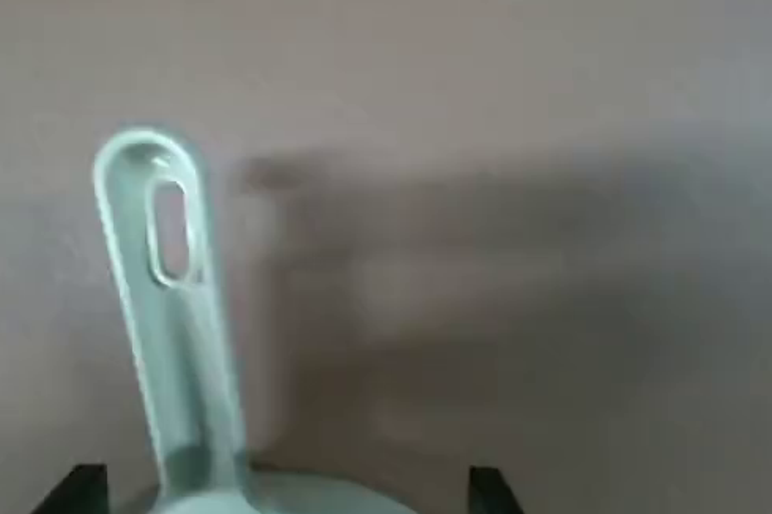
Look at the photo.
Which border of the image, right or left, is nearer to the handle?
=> left
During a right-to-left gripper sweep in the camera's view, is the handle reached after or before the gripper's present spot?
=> after
